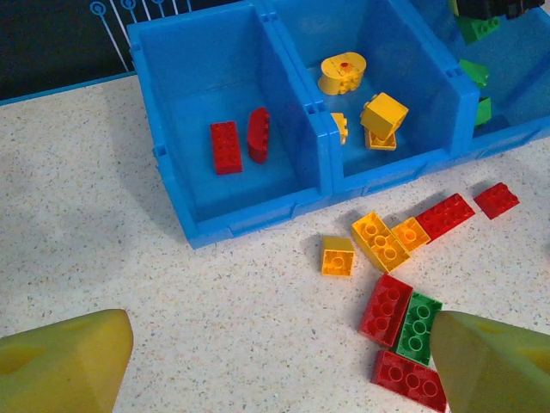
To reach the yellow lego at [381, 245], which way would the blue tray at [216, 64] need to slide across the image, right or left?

right

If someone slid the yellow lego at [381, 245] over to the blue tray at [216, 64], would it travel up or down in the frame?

up

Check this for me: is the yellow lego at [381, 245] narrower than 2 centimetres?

no

